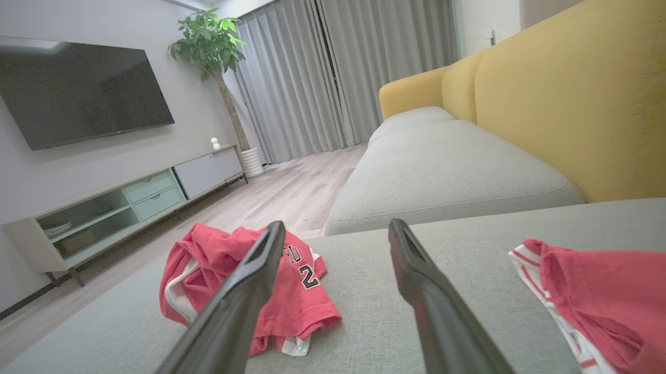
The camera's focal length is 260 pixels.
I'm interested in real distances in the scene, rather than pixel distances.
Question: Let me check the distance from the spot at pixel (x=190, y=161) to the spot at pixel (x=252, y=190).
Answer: ~64.5 centimetres

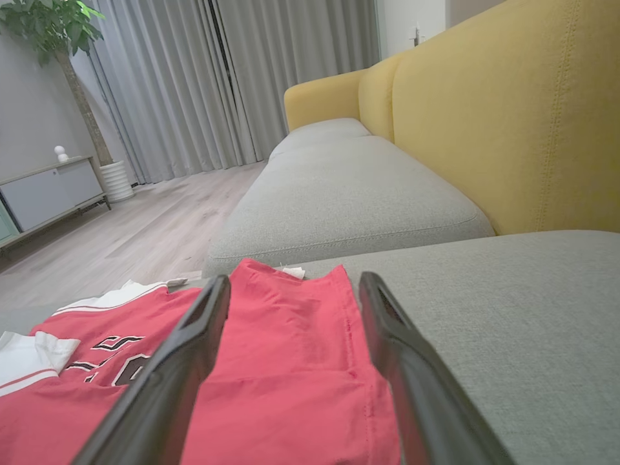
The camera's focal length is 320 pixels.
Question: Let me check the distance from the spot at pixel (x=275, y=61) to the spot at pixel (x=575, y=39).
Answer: ~335.5 centimetres

